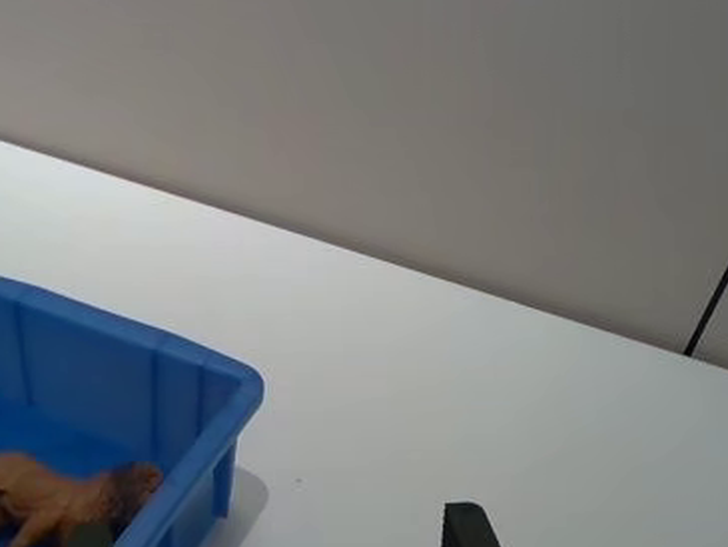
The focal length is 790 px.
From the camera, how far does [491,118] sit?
501mm

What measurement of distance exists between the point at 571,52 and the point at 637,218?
10.7cm

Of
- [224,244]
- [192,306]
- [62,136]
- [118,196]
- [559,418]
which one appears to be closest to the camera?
[559,418]

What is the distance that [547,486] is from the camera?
15.74 inches

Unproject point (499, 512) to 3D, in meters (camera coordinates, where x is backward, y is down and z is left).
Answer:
(-0.378, 0.114, -0.064)

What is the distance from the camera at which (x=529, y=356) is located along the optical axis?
49.3 centimetres

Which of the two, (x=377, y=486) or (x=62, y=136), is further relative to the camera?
(x=62, y=136)

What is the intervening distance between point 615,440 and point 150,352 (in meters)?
0.257

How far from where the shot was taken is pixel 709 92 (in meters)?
0.455

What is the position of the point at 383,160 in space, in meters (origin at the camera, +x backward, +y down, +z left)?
(-0.538, -0.074, -0.012)

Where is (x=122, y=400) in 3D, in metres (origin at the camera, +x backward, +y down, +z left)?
(-0.350, 0.058, 0.111)

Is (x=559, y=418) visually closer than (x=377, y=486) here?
No

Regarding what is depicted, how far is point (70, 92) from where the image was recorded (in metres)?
0.601

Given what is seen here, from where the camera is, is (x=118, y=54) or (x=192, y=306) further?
(x=118, y=54)

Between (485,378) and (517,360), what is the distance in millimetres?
31

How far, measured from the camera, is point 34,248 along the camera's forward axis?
50.9 cm

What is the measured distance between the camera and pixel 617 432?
44.4 cm

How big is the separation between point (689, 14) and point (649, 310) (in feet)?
0.579

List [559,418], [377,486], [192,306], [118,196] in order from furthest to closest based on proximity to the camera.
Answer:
1. [118,196]
2. [192,306]
3. [559,418]
4. [377,486]

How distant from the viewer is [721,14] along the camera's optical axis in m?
0.437

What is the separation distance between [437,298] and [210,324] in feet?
0.508

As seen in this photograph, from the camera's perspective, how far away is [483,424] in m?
0.432

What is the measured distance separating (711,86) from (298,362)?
0.267m
